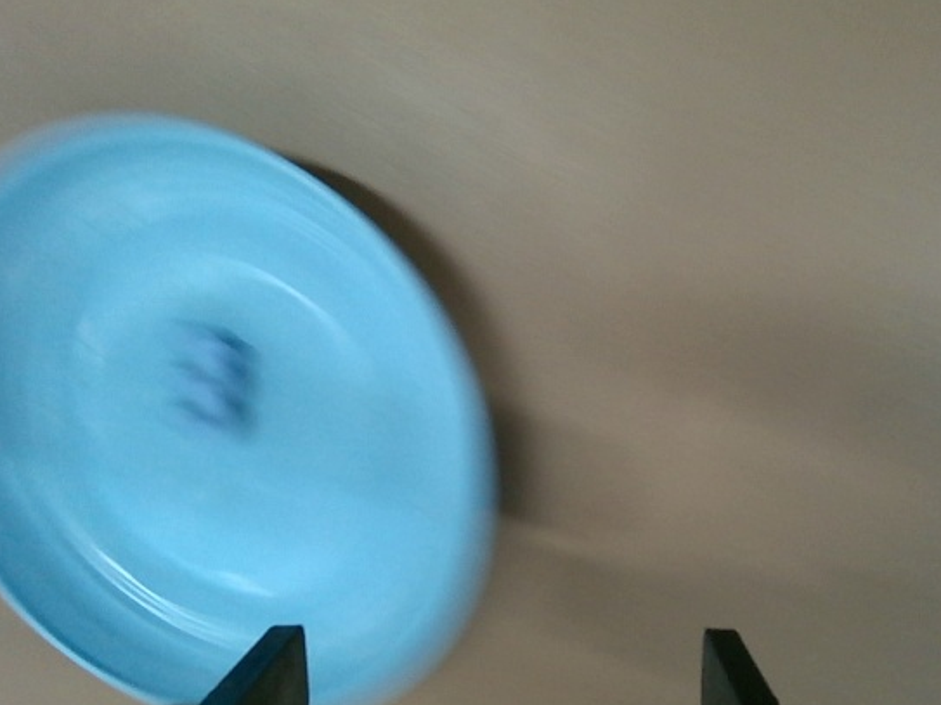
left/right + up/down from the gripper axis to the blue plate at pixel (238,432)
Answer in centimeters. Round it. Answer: Left: 9 centimeters and up: 5 centimeters.
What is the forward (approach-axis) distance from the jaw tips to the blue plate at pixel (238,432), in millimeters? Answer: Approx. 63 millimeters.
